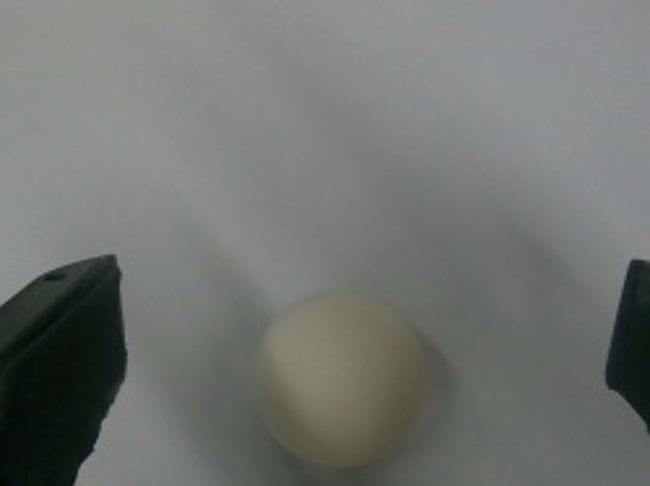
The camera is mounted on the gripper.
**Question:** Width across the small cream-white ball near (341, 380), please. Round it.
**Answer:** 4 cm

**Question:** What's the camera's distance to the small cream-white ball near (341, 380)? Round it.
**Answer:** 12 cm

